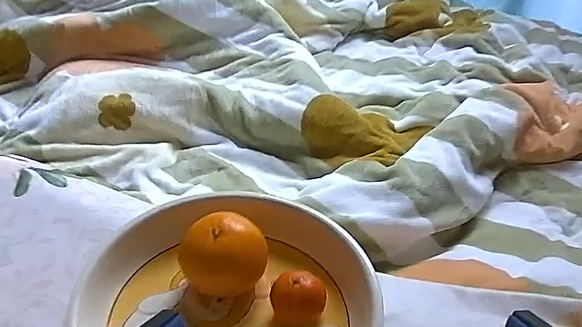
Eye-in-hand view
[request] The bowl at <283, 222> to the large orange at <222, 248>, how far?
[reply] Roughly 67 mm.
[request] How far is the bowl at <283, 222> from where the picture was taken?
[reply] 392 mm.
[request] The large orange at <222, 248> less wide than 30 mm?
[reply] no
